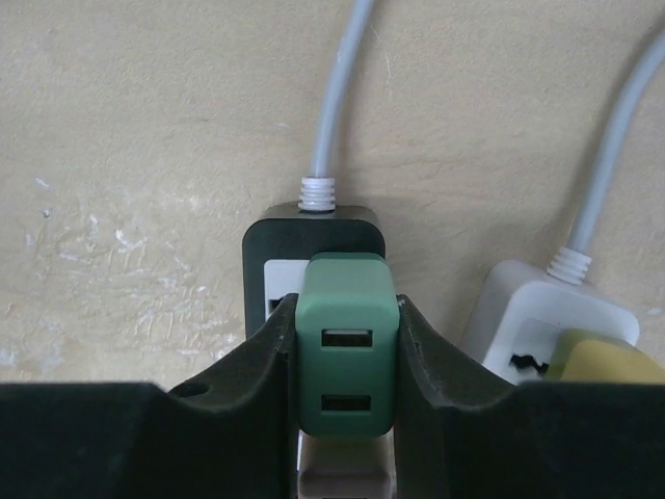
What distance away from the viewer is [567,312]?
0.505 feet

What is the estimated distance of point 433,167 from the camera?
0.18m

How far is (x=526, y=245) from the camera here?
182 mm

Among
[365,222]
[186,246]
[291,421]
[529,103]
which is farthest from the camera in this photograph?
[186,246]

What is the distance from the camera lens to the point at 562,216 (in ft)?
0.58

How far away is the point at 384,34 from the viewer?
0.17m

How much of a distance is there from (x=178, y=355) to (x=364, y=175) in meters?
0.11

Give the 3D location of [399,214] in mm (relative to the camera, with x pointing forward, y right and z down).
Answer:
(183, 27, -14)

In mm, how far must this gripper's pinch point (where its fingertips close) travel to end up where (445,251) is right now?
57

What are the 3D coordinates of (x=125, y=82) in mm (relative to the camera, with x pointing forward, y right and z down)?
(181, -81, -65)

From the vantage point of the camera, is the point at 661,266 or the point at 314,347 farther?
the point at 661,266

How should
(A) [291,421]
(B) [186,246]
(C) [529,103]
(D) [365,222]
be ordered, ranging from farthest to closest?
(B) [186,246]
(C) [529,103]
(D) [365,222]
(A) [291,421]

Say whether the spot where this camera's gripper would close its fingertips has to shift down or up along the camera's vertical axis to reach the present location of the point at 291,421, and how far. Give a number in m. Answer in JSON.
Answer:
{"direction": "down", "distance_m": 0.019}

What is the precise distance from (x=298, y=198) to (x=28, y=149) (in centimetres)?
11.2

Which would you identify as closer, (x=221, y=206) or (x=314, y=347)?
(x=314, y=347)

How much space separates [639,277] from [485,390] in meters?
0.15

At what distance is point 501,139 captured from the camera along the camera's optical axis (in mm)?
174

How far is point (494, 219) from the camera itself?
0.18 meters

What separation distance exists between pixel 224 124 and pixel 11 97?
0.09 metres

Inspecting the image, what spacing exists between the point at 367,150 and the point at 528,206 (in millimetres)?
69

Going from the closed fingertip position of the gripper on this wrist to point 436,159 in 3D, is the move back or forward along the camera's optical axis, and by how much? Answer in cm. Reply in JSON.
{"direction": "forward", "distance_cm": 2.8}

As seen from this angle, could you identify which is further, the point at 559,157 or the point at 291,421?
the point at 559,157

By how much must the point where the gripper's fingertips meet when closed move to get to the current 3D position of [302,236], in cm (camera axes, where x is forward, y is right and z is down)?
(0.3, -1.5, -2.2)

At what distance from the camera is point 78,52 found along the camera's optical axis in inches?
7.09

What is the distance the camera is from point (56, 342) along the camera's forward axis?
206 millimetres

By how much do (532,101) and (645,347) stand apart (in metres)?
0.12

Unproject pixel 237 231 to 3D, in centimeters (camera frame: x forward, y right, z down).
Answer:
(19.0, -3.9, -0.7)
